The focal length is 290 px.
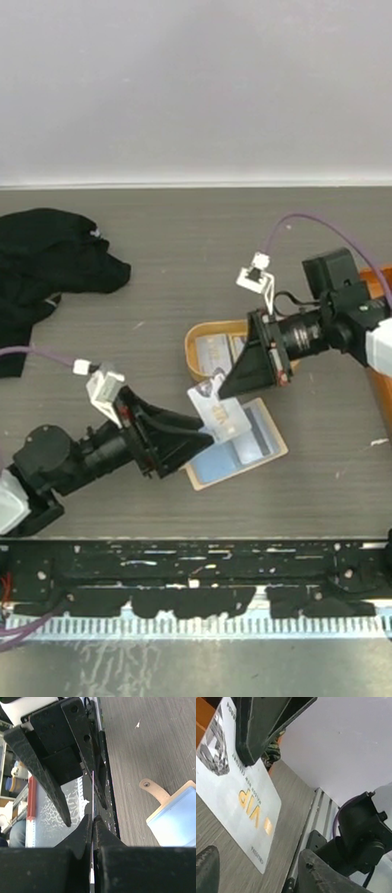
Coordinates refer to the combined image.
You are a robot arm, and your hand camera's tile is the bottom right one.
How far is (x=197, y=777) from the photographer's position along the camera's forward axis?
112mm

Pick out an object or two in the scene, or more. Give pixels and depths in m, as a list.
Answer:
- card [243, 803]: 0.146 m

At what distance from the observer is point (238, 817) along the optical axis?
0.141m

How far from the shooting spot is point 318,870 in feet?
0.351

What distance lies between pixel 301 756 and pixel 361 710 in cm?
16.4

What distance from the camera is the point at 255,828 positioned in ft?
0.520

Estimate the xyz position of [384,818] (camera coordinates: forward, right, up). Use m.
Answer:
(0.396, 0.117, -0.031)

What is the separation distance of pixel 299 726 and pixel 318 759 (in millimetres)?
91

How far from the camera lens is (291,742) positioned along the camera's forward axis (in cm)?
70.6

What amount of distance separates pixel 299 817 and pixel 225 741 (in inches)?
17.62

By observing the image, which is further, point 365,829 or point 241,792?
point 365,829

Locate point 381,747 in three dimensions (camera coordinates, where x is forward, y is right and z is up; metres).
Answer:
(0.696, 0.195, 0.106)

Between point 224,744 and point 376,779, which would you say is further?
point 376,779

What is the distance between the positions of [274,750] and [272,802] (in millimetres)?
320

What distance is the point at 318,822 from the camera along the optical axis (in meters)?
0.621

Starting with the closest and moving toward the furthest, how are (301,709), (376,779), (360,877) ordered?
1. (301,709)
2. (360,877)
3. (376,779)

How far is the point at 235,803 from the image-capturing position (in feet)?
0.455

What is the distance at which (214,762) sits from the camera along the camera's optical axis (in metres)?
0.123
